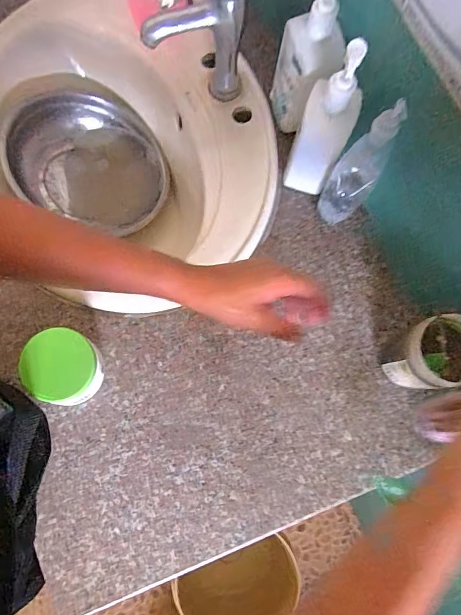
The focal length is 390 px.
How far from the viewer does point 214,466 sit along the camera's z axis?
1.597ft

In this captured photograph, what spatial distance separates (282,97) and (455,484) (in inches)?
21.11

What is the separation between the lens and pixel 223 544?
457 millimetres

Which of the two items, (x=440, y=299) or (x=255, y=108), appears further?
(x=255, y=108)

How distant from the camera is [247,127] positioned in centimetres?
63.8

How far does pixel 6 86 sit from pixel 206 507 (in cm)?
73.3

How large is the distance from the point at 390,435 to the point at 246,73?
568 mm

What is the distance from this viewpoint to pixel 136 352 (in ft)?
1.73

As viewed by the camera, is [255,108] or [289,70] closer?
[289,70]

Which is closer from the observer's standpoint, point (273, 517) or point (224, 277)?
point (224, 277)

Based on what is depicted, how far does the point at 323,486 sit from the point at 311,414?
0.304 feet

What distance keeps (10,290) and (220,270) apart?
0.34 meters

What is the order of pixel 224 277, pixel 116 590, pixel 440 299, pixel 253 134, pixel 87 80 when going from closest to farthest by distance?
1. pixel 224 277
2. pixel 116 590
3. pixel 440 299
4. pixel 253 134
5. pixel 87 80

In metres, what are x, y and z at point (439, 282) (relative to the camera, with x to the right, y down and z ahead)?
(0.271, -0.026, 0.549)

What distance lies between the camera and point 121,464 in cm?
47.9

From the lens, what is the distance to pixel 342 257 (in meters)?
0.59

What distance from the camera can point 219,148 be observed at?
66.1cm

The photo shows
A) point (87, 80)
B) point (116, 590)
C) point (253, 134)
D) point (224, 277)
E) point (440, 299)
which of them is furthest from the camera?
point (87, 80)

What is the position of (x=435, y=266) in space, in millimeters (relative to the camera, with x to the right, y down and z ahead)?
(265, -47, 549)

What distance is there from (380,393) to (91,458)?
396 millimetres

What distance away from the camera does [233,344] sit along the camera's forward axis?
54.0cm

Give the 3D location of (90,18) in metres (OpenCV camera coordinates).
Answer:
(-0.225, -0.448, 0.668)

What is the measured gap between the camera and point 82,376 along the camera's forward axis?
0.45m
